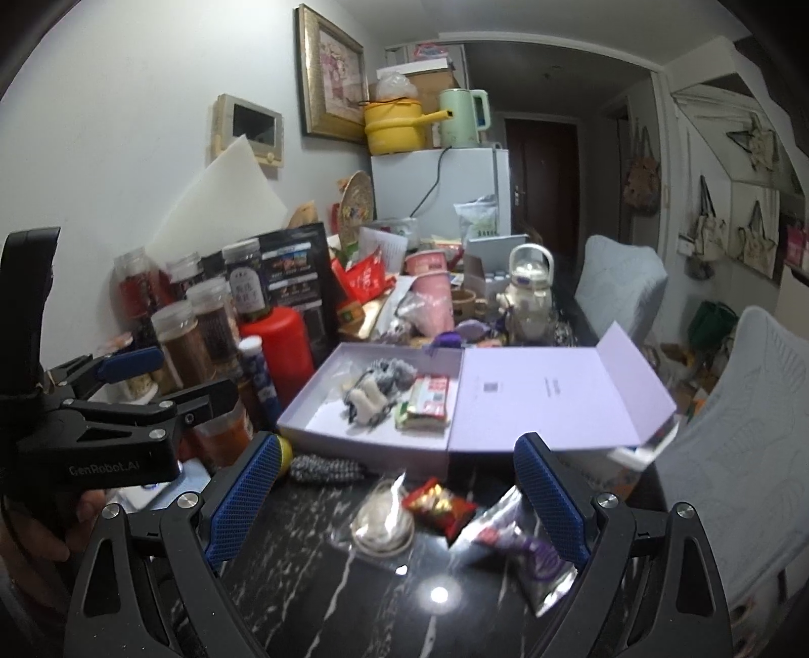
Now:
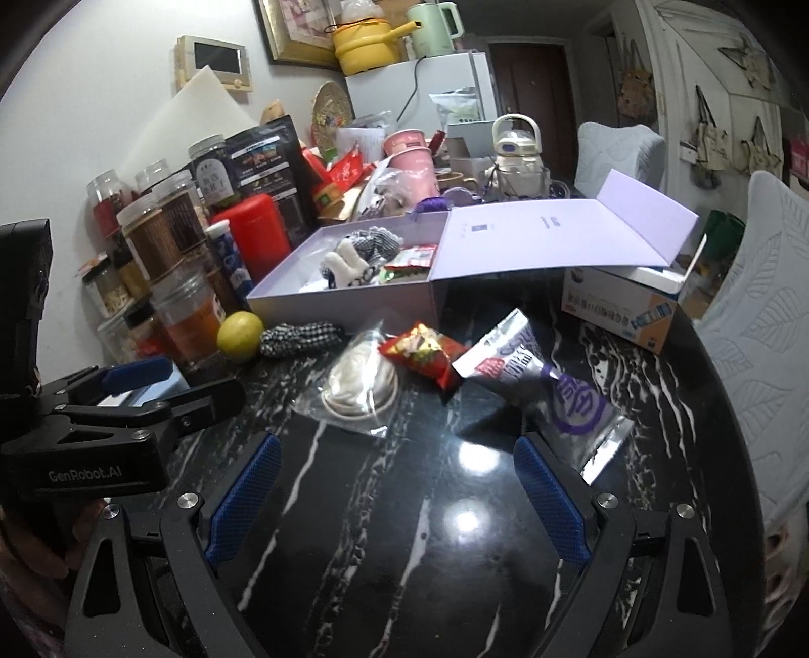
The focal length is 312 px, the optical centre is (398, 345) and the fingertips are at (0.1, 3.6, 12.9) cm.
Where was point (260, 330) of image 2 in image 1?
[290, 456]
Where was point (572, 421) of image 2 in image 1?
[540, 574]
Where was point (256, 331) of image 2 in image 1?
[286, 455]
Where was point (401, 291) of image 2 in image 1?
[422, 453]
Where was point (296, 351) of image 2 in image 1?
[324, 481]
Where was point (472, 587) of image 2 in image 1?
out of view
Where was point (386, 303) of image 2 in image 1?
[408, 459]
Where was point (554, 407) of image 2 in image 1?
[529, 565]
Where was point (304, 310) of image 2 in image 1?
[332, 447]
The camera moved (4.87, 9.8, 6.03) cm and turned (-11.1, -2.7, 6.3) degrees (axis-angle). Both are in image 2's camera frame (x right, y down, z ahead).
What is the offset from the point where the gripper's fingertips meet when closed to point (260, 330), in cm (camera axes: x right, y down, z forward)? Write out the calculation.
Match in image 1: (290, 456)
Lens distortion: too large to triangulate
Estimated depth ≈ 32.5 cm
Right of the camera ≈ -15.5 cm
Down from the camera ≈ -1.6 cm
From the fingertips = (right, down, depth) - fingertips = (-15.5, -1.6, 32.5) - (0.1, 3.6, 12.9) = (-15.6, -5.2, 19.6) cm
Between the fingers? no
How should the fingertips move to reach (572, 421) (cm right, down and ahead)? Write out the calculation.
Match in image 1: (540, 574)
Lens distortion: too large to triangulate
Estimated depth ≈ 16.2 cm
Right of the camera ≈ 10.4 cm
Down from the camera ≈ 4.5 cm
From the fingertips = (right, down, depth) - fingertips = (10.4, 4.5, 16.2) - (0.1, 3.6, 12.9) = (10.3, 0.9, 3.3) cm
Between the fingers? no
